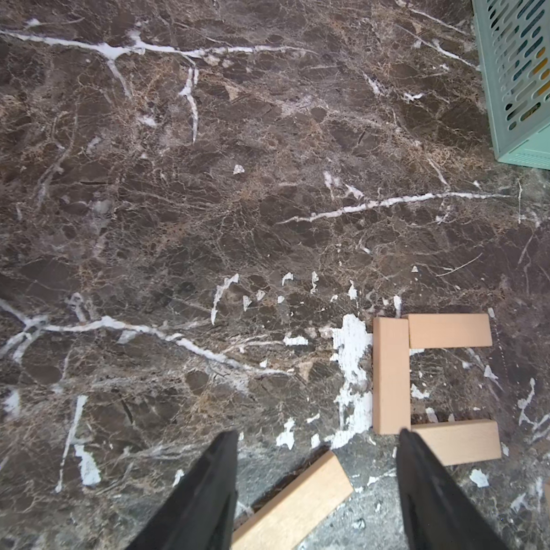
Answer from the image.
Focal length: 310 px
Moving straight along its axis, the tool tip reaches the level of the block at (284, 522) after 2 in.
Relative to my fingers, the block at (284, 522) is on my left.
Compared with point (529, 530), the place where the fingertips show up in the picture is higher.
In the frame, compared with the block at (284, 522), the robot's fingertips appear higher.
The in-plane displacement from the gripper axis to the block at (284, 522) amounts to 1 in left and 6 in down.
